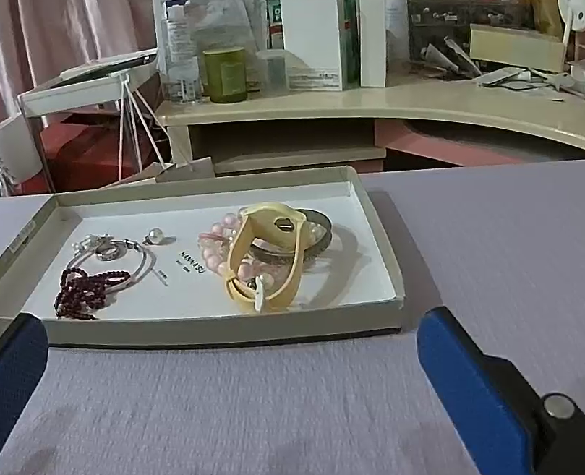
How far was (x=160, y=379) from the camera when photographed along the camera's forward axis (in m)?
0.239

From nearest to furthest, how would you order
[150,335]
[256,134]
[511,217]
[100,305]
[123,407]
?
1. [123,407]
2. [150,335]
3. [100,305]
4. [511,217]
5. [256,134]

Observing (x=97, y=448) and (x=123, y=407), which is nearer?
(x=97, y=448)

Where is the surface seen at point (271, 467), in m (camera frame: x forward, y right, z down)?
(0.191, -0.007, 0.109)

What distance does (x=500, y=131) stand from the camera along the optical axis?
27.20 inches

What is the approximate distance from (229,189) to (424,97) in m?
0.477

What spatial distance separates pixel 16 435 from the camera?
0.645ft

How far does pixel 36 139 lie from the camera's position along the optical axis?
678 mm

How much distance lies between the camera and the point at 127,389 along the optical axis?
23.2cm

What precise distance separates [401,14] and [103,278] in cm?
85.4

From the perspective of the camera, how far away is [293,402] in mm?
224

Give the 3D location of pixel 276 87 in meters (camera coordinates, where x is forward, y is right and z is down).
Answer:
(0.797, -0.026, -0.277)

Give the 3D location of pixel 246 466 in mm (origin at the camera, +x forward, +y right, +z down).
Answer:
(192, -19, 109)

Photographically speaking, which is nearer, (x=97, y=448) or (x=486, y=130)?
(x=97, y=448)

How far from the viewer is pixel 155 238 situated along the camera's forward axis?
0.360 metres

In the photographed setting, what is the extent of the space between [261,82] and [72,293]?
1.972 feet

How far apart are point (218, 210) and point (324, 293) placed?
5.94 inches

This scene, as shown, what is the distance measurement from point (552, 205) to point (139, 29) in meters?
0.975

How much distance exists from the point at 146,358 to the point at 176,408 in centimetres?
4.5

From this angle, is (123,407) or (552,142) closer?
(123,407)

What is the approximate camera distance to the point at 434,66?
33.50 inches

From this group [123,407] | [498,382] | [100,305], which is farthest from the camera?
[100,305]

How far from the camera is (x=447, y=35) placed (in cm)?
89.6
